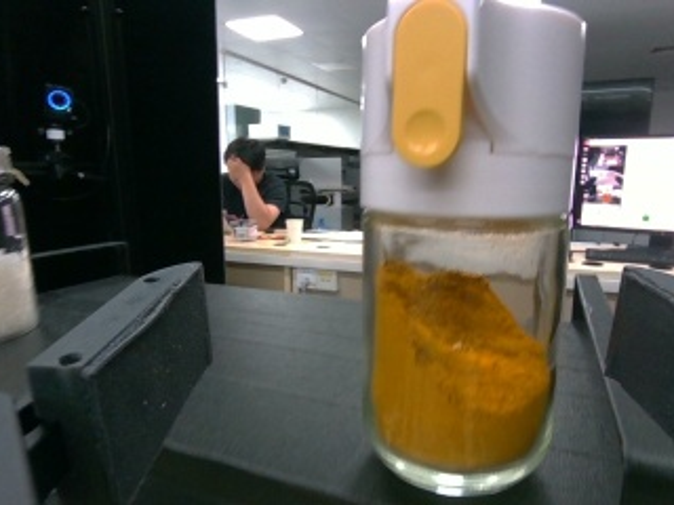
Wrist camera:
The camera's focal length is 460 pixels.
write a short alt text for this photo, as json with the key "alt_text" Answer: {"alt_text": "a glass jar of orange-yellow powder with a white lid between dark gripper jaws, with an office in the background"}
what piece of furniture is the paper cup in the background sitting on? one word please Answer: desk
Determine whether the orange jar at (466, 348) or the spot at (592, 120) is closer to the camera. Answer: The closer one is the orange jar at (466, 348).
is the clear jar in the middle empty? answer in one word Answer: no
